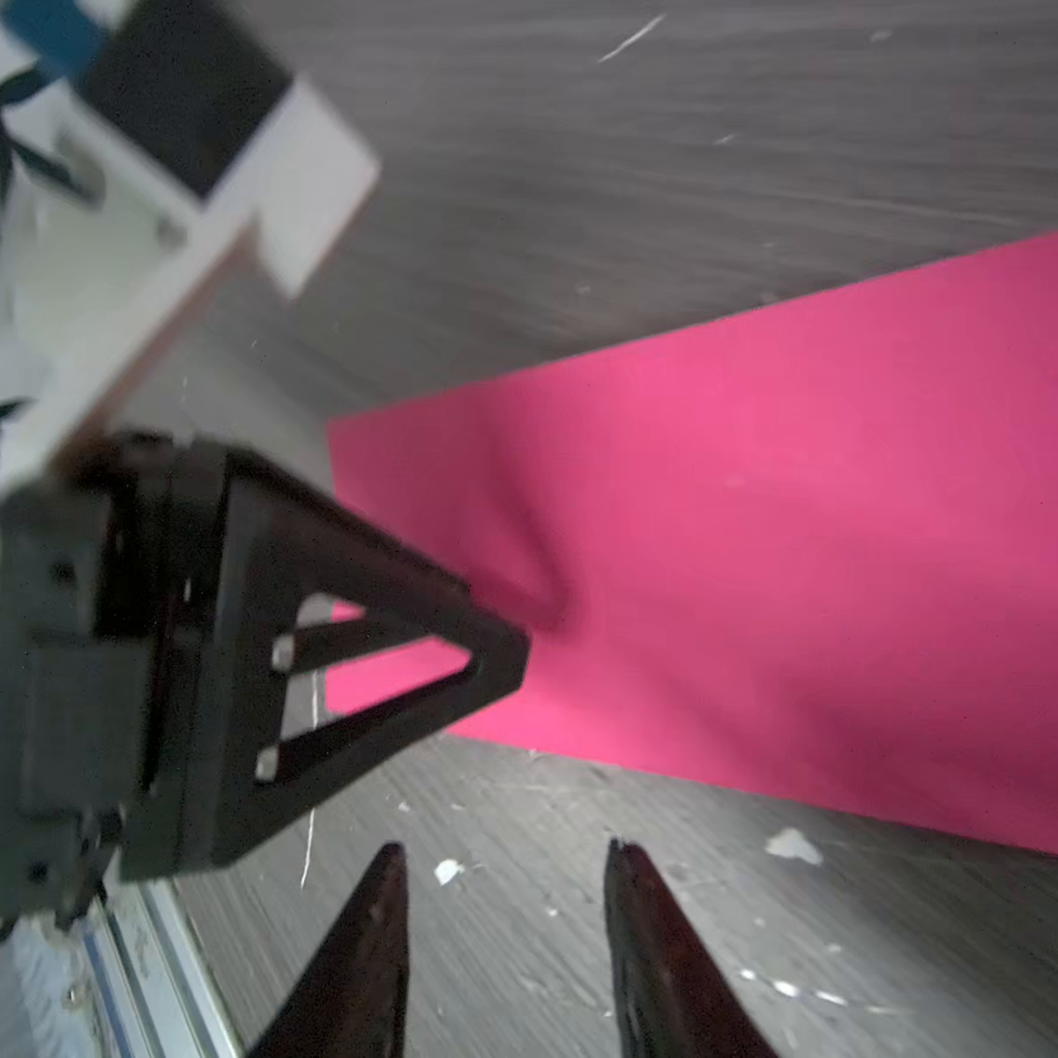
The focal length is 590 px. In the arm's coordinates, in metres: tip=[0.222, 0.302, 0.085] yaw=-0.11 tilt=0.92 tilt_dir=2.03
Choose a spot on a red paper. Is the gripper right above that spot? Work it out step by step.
Red paper: pixel (944, 545)
Spot straight below the gripper: (688, 813)
Offset right in the image ≈ 0.063 m
Offset up in the image ≈ 0.056 m
Image right, in the arm's axes = (cos(yaw), sin(yaw)) = (cos(-0.11), sin(-0.11)) = (0.994, -0.110)
Image up, in the arm's axes = (-sin(yaw), cos(yaw)) = (0.110, 0.994)
Move = offset right × image right + offset up × image up = 0.063 × (0.994, -0.110) + 0.056 × (0.110, 0.994) = (0.069, 0.049) m
Target = tip + move = (0.222, 0.302) + (0.069, 0.049) = (0.291, 0.351) m
Distance to move = √(0.069² + 0.049²) = 0.085 m
Lined up (within 0.02 m)? 0.085 ≥ 0.02, so no
